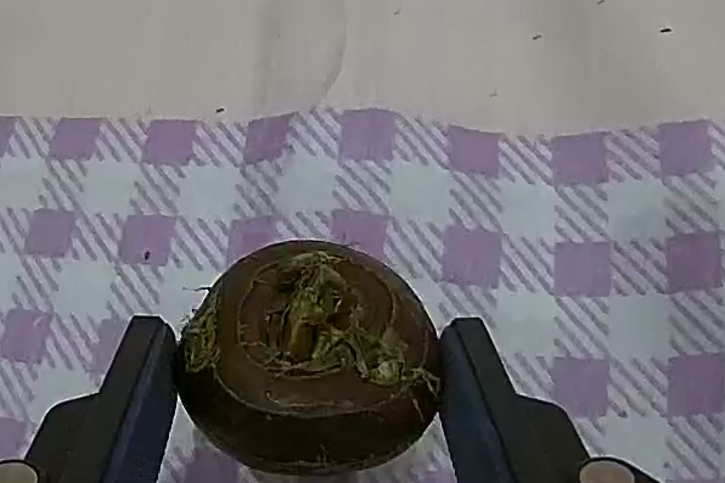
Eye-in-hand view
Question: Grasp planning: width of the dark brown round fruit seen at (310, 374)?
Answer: 3.8 cm

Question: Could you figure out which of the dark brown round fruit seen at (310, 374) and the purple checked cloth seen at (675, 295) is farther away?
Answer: The purple checked cloth

